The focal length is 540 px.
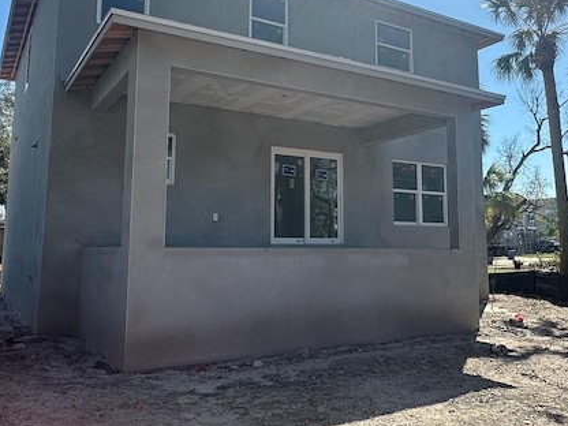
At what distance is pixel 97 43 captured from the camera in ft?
22.7

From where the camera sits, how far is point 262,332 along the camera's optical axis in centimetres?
740

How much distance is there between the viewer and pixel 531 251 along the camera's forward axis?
42.5 meters

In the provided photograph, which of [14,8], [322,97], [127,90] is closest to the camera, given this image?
[127,90]

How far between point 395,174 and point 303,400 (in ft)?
24.5

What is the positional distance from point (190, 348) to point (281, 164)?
4706 mm

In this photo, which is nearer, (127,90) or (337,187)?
(127,90)

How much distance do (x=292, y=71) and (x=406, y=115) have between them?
316cm

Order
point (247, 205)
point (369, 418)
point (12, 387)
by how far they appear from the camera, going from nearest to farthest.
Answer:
point (369, 418), point (12, 387), point (247, 205)

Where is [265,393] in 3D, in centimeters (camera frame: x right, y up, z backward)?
(-18, -186, -582)

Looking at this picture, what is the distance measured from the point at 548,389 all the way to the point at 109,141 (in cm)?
737

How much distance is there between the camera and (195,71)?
23.2ft

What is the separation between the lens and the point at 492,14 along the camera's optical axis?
1636 cm

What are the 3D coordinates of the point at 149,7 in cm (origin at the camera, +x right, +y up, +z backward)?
(-244, 374, -966)

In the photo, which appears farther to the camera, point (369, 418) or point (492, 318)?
point (492, 318)

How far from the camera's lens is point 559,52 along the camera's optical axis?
615 inches

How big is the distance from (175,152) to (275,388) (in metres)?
4.84

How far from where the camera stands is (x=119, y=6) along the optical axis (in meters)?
9.46

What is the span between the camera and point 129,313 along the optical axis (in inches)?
252

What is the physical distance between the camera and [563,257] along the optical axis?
14854 millimetres

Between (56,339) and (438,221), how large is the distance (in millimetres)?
8571

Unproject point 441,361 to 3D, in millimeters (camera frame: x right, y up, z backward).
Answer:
(2111, -1963, -7346)

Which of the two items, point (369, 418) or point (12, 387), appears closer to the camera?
point (369, 418)
